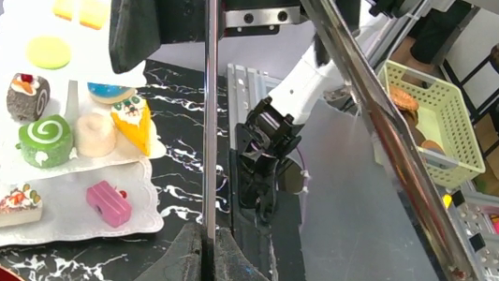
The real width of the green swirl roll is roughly 57 millimeters.
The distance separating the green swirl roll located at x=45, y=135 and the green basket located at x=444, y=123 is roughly 914 millimeters.
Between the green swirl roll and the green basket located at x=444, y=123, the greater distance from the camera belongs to the green basket.
